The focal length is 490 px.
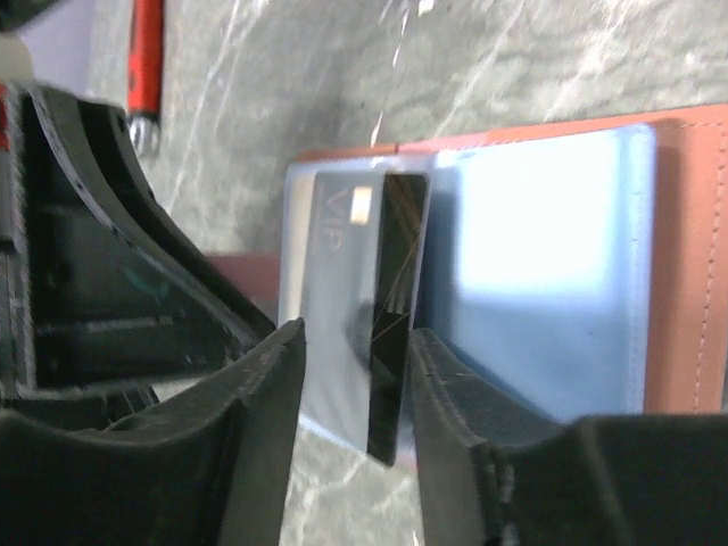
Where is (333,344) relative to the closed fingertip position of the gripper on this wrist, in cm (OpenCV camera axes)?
(-0.7, 0.5, 1.1)

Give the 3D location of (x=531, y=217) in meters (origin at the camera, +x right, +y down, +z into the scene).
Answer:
(0.039, -0.013, 0.114)

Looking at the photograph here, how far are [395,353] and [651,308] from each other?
0.226 feet

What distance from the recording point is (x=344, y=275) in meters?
0.156

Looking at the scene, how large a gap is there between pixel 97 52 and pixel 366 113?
0.460 m

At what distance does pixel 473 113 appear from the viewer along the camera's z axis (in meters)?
0.146

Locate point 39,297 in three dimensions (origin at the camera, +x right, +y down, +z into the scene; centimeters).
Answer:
(-10.6, 0.8, 16.2)

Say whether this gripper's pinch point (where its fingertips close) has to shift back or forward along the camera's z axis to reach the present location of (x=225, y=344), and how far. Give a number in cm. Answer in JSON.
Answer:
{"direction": "forward", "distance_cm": 3.9}

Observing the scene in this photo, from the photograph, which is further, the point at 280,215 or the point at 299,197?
the point at 280,215

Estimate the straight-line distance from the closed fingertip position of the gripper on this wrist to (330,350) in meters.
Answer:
0.016

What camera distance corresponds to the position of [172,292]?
0.589ft

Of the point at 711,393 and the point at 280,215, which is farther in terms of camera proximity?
the point at 280,215

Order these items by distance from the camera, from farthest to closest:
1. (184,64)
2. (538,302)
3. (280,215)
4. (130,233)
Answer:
(184,64), (280,215), (130,233), (538,302)

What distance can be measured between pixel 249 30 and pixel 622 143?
21.8 cm

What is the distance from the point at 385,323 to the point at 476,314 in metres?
0.028

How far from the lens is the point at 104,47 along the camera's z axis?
0.488m

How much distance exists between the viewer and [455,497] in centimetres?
6.4

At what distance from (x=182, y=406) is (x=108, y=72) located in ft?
1.629

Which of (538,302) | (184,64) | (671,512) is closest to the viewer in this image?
(671,512)

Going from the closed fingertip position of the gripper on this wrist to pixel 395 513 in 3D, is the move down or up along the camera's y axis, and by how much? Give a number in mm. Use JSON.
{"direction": "down", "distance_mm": 64}

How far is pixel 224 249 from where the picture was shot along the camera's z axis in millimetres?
271

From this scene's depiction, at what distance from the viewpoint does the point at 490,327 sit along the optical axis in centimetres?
12.6

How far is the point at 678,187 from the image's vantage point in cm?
9.4

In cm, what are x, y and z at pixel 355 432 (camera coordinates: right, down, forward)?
(-0.3, 5.0, 15.4)

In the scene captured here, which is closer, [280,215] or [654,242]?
[654,242]

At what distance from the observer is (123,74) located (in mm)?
434

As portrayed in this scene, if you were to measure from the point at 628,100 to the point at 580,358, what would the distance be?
0.199 feet
